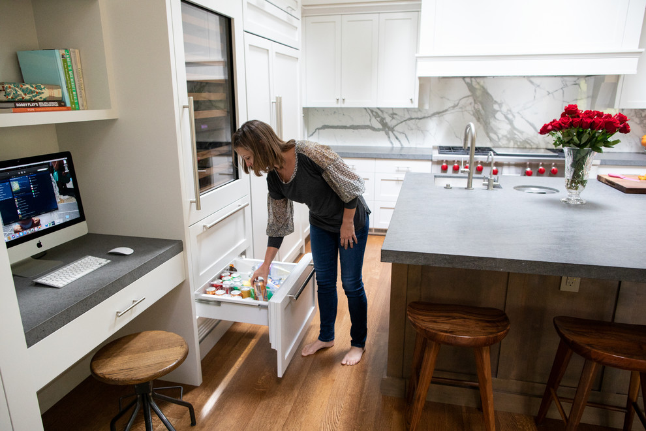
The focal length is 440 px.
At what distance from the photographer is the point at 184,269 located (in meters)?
2.04

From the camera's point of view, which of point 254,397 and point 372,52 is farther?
point 372,52

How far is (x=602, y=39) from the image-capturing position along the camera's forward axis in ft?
11.6

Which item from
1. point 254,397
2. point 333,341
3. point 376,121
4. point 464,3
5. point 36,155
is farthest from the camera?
point 376,121

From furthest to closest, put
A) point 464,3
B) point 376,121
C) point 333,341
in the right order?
point 376,121 > point 464,3 > point 333,341

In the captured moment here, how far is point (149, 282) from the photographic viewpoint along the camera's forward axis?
5.91 feet

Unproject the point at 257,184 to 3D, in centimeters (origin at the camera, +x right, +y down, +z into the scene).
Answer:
(-42, -20, 282)

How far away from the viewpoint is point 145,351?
172 centimetres

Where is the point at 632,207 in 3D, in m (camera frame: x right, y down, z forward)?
(1.49, -0.04, 2.14)

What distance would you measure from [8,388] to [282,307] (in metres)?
1.07

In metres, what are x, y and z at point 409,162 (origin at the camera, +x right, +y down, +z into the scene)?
(0.80, -0.49, 4.11)

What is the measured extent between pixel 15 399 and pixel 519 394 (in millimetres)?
1881

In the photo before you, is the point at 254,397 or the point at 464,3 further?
the point at 464,3

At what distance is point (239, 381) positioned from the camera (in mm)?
2217

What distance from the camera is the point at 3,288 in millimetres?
1132

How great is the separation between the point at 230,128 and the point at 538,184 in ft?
6.05

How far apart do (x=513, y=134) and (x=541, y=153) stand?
43 centimetres

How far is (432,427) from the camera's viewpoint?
191 centimetres

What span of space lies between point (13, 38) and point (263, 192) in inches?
60.9

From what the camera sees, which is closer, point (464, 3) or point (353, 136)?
point (464, 3)

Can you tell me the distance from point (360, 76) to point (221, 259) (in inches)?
100

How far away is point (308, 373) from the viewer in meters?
2.28

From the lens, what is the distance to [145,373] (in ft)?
5.24
